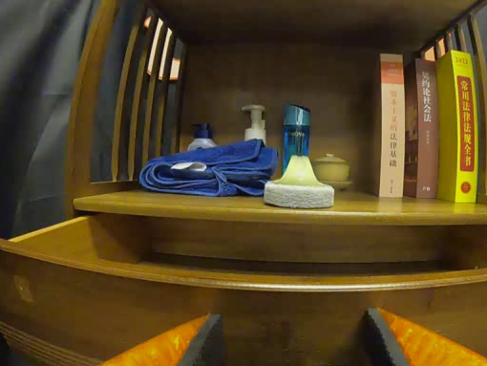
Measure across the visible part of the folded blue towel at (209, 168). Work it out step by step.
True span ≈ 19.7 cm
Opposite edges: (142, 170), (274, 167)
Span in pixels = √((274 - 142)² + (170 - 167)²) = 132 px
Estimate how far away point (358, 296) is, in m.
0.152
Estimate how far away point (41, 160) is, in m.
0.779
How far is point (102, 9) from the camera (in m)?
0.299
